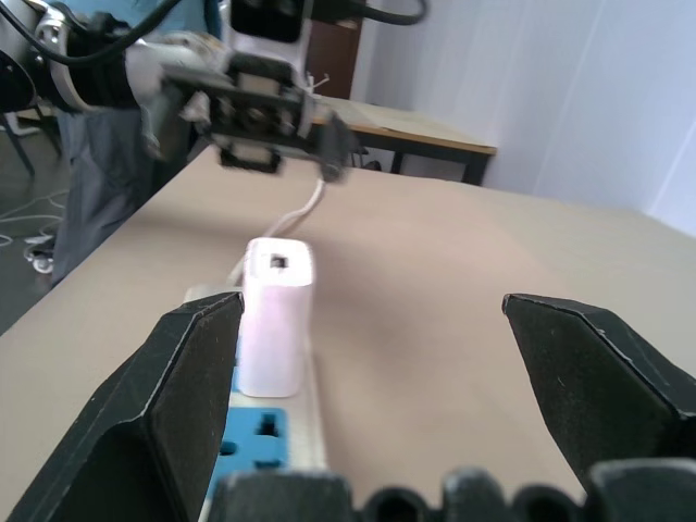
Prompt: Distance of pixel (264, 323) from the lens? (in centimeters) Round it. Say it as you would aloud.
Response: seventeen centimetres

Prompt: I wonder if pixel (674, 190) is further away from the camera than pixel (259, 382). Return a boolean.
Response: true

Prompt: How far off is pixel (79, 102) from whoever took this picture? (in centimeters) Round it. Say it as you would aloud.
Response: thirty-one centimetres

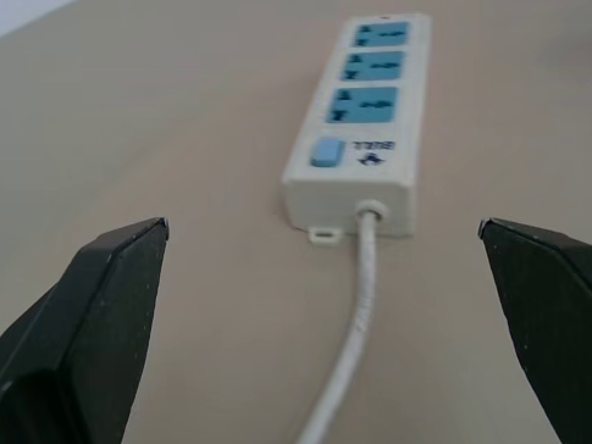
Prompt: Distance of pixel (408, 204) from the lens? (in centimeters) Round it. Say it as you would aloud.
Response: twenty-one centimetres

Prompt: I wonder if pixel (388, 322) is further away from the camera than pixel (586, 322). Return a boolean.
Response: true

Prompt: How far off is pixel (575, 256) from whoever took this picture? (in centimeters) Round it. Say it as you would aloud.
Response: eight centimetres

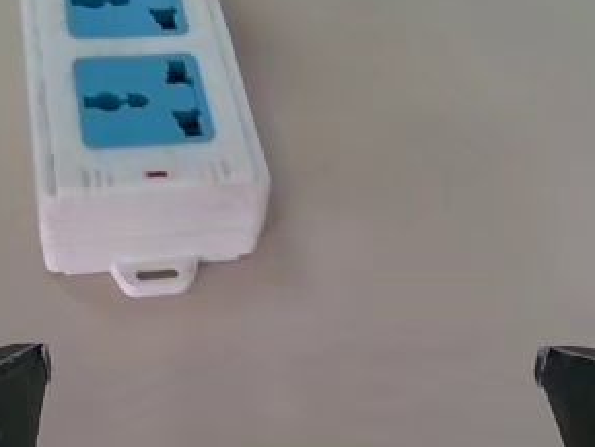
Prompt: Distance of pixel (332, 157) from the lens? (in centimeters) Round it. Say it as you would aloud.
Response: twenty-six centimetres

Prompt: I wonder if pixel (27, 421) is further away from the camera than pixel (402, 419). Return a boolean.
Response: false

Prompt: How far off is pixel (138, 410) from whoever took this picture? (in centimeters) Round it. Say it as you would aloud.
Response: twenty centimetres

